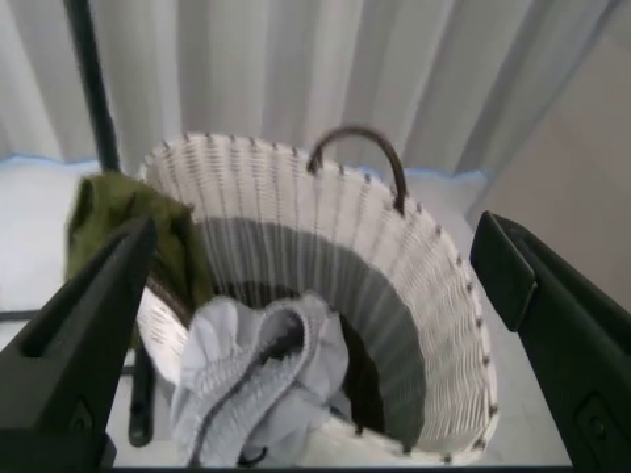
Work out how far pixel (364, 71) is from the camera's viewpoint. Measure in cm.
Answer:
Looks like 110.4 cm.
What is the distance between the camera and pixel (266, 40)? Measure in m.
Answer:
About 1.029 m.
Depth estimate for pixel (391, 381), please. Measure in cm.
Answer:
Close to 63.8 cm.
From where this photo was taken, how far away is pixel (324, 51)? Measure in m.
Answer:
Approximately 1.093 m.
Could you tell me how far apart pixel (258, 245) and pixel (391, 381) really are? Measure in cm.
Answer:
My estimate is 30.9 cm.
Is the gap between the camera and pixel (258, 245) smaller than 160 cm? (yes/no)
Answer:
yes
